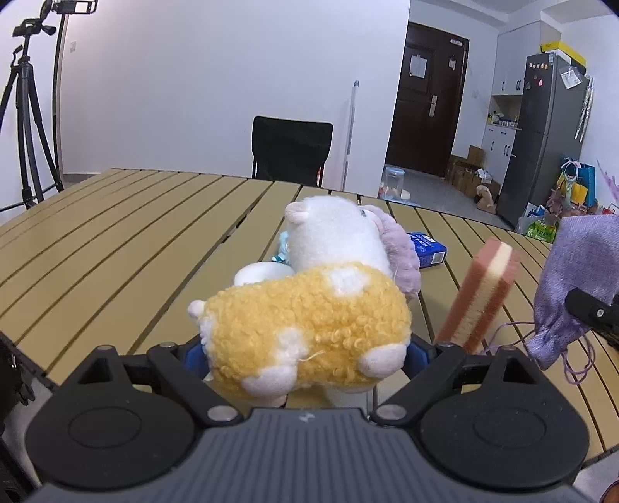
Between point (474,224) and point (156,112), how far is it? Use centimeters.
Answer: 202.2
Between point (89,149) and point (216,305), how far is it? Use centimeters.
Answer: 266.8
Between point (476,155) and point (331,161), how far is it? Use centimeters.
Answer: 294.8
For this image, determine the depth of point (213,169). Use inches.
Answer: 70.9
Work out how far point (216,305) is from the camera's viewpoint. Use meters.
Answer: 0.111
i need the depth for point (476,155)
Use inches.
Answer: 134.0
